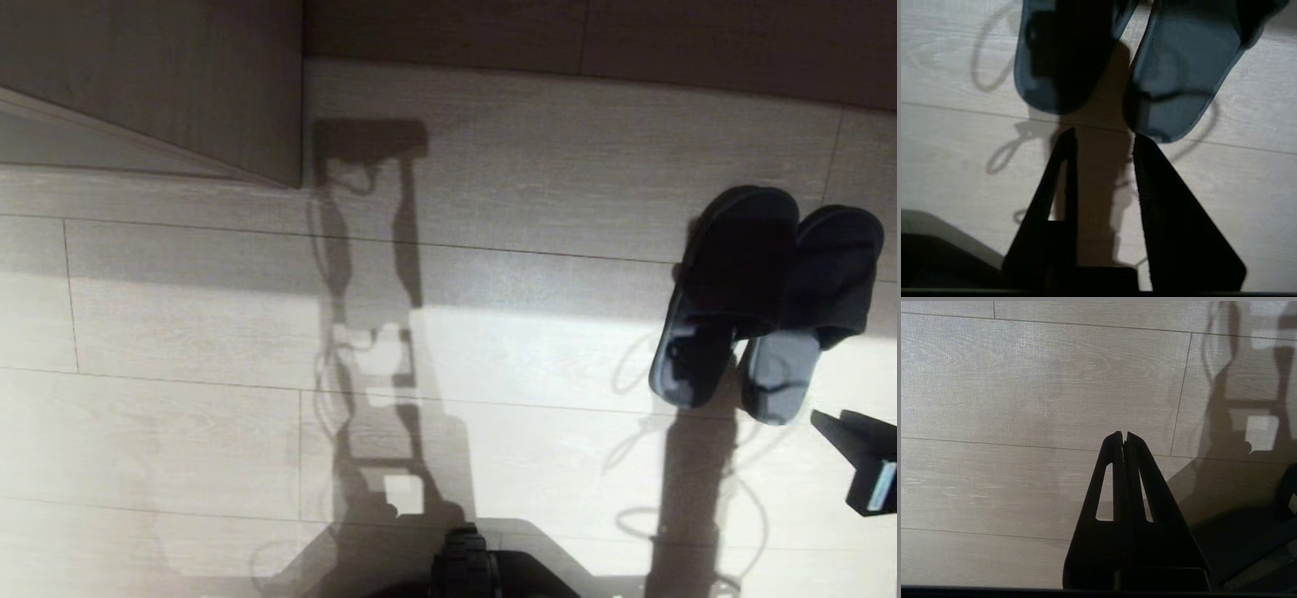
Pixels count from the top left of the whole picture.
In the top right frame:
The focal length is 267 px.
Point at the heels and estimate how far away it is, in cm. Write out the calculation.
Pixel: (1068, 49)
Edges: (1017, 45), (1108, 58)
Span in the image = sqrt((1108 - 1017)^2 + (58 - 45)^2) = 92 px
Actual span: about 8.5 cm
Distance from the camera = focal length * actual span / span in the image = 267 * 8.5 / 92 = 24.7 cm
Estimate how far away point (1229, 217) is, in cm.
37.4
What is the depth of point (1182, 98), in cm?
25.0
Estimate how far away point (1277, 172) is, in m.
0.328
